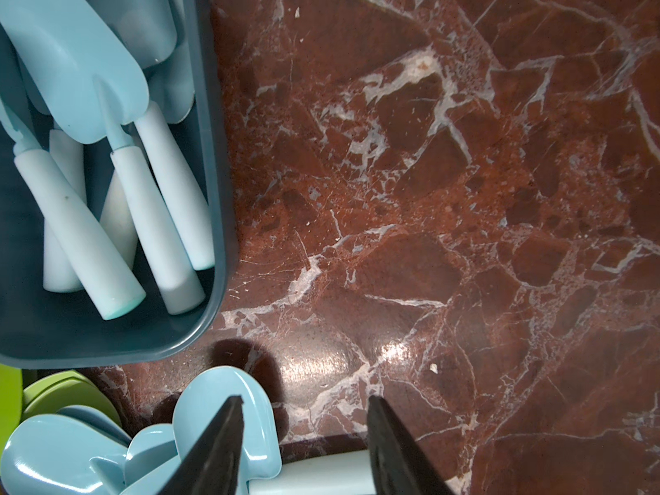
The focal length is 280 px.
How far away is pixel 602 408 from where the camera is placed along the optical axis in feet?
0.741

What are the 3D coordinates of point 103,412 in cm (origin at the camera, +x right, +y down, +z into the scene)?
(-18.0, 12.2, 20.3)

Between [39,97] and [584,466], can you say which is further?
[584,466]

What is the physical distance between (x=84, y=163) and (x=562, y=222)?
34.0 cm

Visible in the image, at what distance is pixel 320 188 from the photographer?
19.8 cm

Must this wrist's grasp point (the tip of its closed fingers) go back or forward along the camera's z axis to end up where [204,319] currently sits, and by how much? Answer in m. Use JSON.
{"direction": "forward", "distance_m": 0.042}

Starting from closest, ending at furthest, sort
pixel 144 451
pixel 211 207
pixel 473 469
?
pixel 211 207 < pixel 144 451 < pixel 473 469

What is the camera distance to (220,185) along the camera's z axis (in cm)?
13.4

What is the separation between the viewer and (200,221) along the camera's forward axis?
0.174 m

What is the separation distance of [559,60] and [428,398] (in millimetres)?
234

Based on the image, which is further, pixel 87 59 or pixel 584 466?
pixel 584 466

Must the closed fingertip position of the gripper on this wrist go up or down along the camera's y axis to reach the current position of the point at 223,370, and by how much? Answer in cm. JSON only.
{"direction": "down", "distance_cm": 3.0}

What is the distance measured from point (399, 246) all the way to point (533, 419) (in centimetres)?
16.2

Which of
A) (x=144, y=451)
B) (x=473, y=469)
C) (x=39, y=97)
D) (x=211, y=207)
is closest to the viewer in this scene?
(x=211, y=207)

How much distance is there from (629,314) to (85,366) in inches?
13.90

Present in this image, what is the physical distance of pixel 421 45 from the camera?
190 mm

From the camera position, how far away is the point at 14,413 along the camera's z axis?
183 mm

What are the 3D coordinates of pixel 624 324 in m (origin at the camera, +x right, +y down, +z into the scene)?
(0.208, 0.051, 0.218)

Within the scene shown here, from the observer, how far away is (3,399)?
0.602ft

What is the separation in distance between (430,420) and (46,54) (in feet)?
1.089

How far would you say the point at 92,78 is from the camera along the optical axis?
0.140m

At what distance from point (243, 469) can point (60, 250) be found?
0.647ft

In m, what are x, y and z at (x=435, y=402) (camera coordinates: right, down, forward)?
(0.080, 0.111, 0.222)

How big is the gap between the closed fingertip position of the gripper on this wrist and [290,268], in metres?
0.118

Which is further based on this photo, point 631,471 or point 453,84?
point 631,471

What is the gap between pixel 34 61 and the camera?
0.137 meters

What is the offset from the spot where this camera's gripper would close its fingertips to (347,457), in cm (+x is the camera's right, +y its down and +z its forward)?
(2.1, 10.1, 12.3)
